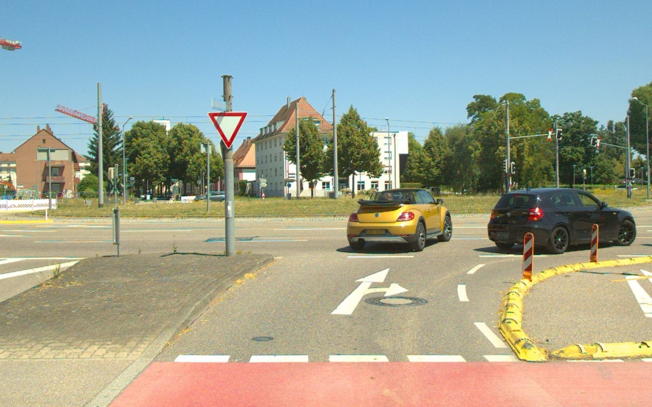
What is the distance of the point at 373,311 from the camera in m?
8.47

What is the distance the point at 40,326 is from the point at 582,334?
5.71 m

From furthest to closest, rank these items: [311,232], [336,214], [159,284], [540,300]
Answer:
[336,214], [311,232], [159,284], [540,300]

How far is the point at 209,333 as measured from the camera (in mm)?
7245

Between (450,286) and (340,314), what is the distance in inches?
111

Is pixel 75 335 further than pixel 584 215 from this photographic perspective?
No

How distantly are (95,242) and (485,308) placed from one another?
14.8 meters

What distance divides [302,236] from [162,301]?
39.2ft

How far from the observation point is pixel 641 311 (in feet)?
27.4

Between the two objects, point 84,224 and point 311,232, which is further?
point 84,224

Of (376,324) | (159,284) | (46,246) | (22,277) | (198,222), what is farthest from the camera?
(198,222)

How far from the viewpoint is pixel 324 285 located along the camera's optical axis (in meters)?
10.8

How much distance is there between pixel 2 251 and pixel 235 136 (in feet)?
27.8

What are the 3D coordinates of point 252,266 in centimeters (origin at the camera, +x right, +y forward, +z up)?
(-134, 1268, -110)

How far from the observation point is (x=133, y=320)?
301 inches

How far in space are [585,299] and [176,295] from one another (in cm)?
546

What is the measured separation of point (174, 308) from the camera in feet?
26.4

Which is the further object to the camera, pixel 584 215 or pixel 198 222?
pixel 198 222

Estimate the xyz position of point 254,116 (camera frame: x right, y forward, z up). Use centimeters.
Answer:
(-151, 1456, 175)

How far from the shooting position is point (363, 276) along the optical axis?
11661 mm

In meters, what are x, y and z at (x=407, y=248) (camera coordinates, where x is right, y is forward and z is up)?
(1.98, 16.80, -1.04)

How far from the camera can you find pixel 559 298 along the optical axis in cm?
946

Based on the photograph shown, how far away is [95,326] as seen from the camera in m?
7.36
